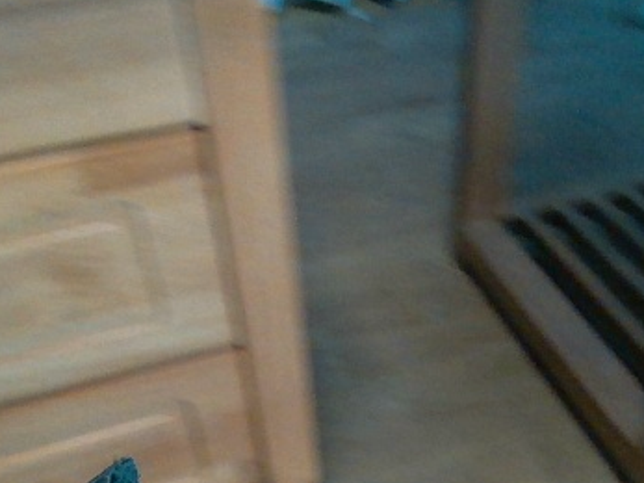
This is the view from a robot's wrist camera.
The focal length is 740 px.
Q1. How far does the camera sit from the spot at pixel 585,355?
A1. It's about 67.9 centimetres away.

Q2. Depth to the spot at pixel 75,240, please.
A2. It's 37.5 centimetres away.

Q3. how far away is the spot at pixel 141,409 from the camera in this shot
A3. 45.1 centimetres, roughly.

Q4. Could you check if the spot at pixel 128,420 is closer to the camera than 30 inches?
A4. Yes

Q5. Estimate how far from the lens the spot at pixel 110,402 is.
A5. Roughly 44.0 centimetres from the viewpoint.

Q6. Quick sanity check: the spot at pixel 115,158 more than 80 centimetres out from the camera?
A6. No

